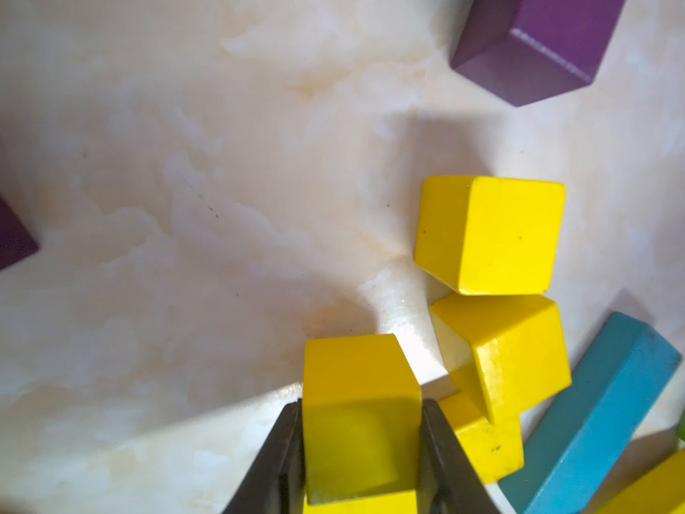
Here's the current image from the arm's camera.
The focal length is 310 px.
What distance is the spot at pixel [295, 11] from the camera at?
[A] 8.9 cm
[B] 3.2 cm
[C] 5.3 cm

A

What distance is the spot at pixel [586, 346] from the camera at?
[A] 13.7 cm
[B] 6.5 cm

A

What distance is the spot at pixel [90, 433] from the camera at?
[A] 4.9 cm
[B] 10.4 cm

B

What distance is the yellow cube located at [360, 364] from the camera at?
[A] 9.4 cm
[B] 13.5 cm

A

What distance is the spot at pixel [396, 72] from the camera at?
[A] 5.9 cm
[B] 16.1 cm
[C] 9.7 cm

C

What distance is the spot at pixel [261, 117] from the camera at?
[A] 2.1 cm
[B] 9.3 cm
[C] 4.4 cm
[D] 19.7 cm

B

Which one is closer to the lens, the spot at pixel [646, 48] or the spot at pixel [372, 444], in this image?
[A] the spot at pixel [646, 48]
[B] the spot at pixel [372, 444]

B

